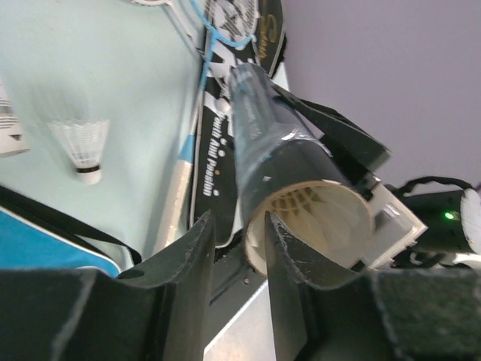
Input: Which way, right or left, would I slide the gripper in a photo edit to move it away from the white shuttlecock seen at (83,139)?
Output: Right.
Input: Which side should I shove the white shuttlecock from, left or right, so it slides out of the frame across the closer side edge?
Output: Right.
